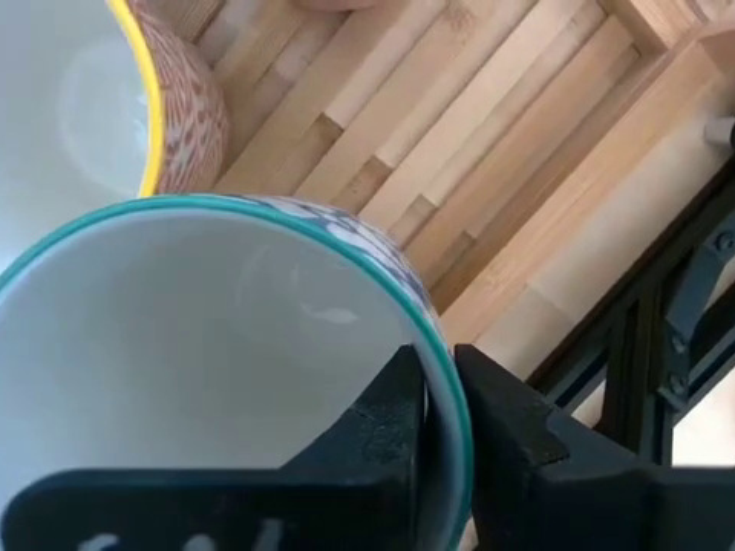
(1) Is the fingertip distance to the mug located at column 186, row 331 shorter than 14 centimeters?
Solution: Yes.
